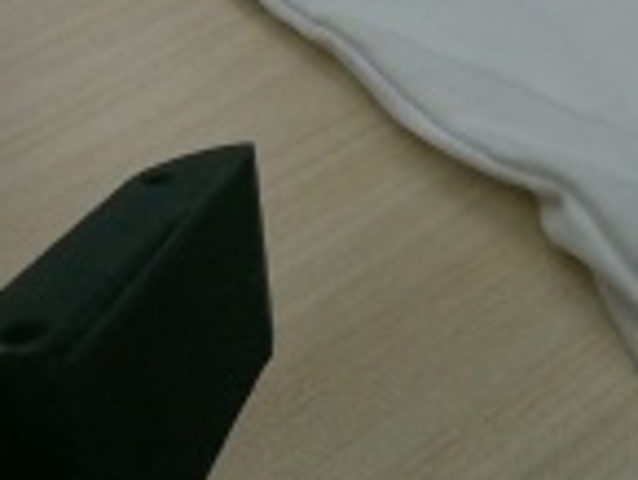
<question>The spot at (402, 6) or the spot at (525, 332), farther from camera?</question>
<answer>the spot at (402, 6)</answer>
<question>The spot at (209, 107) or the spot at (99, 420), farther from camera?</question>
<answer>the spot at (209, 107)</answer>
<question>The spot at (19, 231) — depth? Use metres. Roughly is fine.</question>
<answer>~0.19 m</answer>
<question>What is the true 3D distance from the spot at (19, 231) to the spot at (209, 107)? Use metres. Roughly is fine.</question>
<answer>~0.04 m</answer>
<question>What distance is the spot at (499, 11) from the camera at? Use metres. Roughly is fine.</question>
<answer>~0.19 m</answer>
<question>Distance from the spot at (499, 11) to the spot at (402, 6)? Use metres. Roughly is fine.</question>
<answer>~0.02 m</answer>
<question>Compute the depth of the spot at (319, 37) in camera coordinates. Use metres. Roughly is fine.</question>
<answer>~0.20 m</answer>
